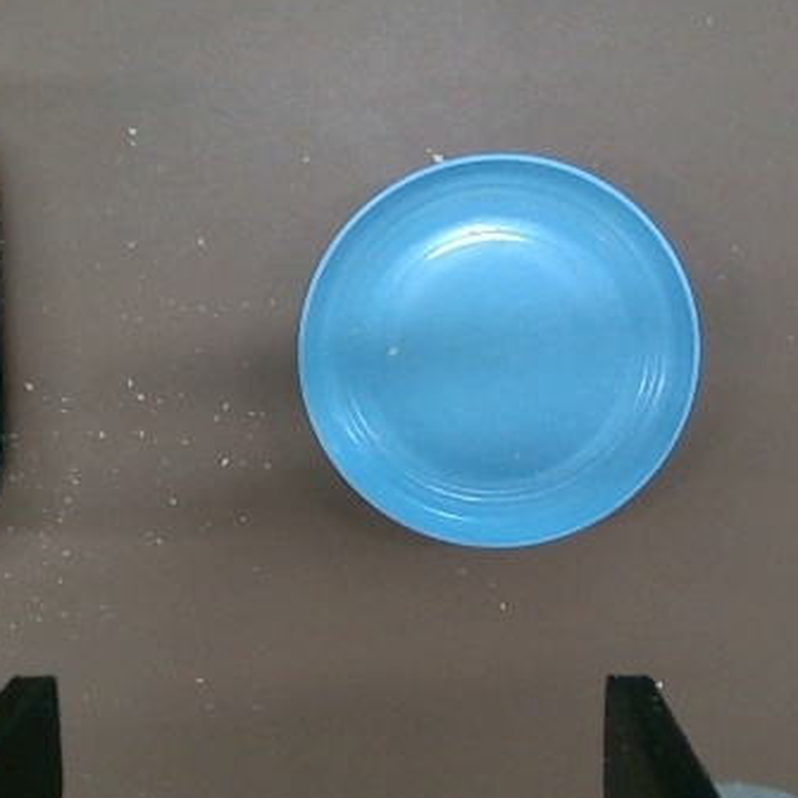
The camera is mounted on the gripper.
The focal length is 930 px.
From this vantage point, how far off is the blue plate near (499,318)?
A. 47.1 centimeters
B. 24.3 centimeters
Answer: A
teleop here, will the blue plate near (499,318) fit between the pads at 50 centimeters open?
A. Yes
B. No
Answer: A
